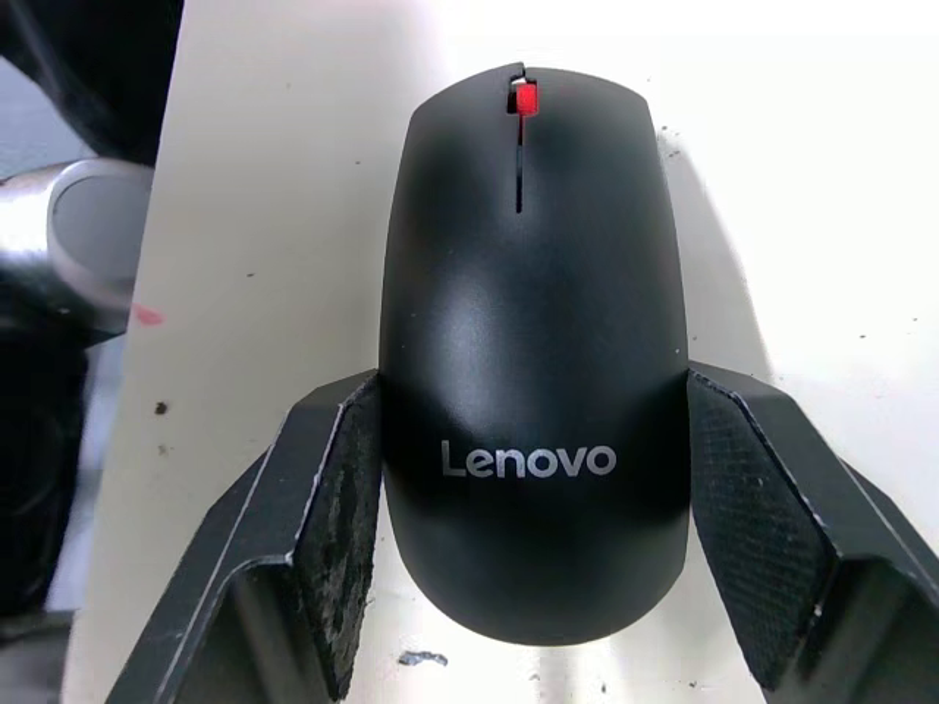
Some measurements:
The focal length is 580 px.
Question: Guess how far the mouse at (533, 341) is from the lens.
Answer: 3.4 in

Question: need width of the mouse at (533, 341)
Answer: 2.0 in

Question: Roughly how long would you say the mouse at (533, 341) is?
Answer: 4.0 in

